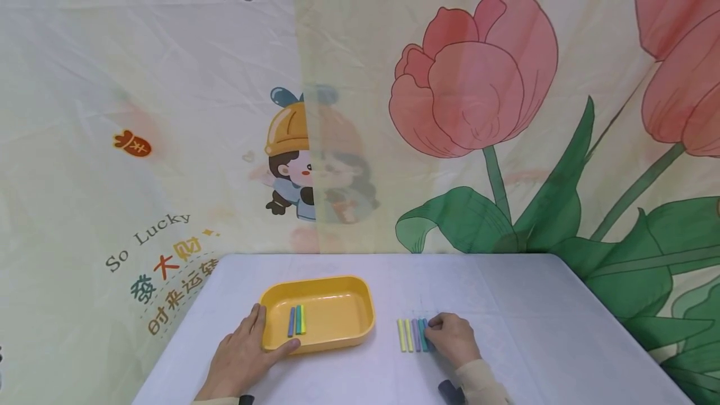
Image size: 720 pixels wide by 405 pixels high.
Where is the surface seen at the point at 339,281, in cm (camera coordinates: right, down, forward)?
(-5.4, 20.6, 62.3)

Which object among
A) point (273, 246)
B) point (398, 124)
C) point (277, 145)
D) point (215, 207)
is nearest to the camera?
point (398, 124)

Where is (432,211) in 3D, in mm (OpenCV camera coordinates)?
(181, 26, 684)

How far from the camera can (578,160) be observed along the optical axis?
0.596 m

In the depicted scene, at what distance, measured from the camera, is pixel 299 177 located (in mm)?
614

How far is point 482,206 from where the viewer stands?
670 mm

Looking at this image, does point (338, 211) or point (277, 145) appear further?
point (338, 211)

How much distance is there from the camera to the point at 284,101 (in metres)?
0.510

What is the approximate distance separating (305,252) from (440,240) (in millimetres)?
397

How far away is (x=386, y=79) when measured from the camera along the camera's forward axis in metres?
0.450

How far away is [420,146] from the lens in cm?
55.2

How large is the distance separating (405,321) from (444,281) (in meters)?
0.180

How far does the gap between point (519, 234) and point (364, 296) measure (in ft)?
1.533

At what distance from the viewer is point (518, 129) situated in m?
0.519

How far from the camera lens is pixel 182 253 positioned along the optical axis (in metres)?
0.701

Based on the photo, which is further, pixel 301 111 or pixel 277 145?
pixel 277 145

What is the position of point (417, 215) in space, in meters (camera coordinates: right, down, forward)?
(0.143, 0.037, 0.687)

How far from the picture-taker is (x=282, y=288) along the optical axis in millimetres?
607

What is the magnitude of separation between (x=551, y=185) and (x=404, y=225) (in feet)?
1.189

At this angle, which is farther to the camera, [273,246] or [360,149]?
[273,246]

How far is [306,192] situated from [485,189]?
16.85 inches

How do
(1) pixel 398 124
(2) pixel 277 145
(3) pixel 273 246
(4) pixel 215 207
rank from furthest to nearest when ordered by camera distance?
1. (3) pixel 273 246
2. (4) pixel 215 207
3. (2) pixel 277 145
4. (1) pixel 398 124

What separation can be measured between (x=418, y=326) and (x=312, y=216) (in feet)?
1.257
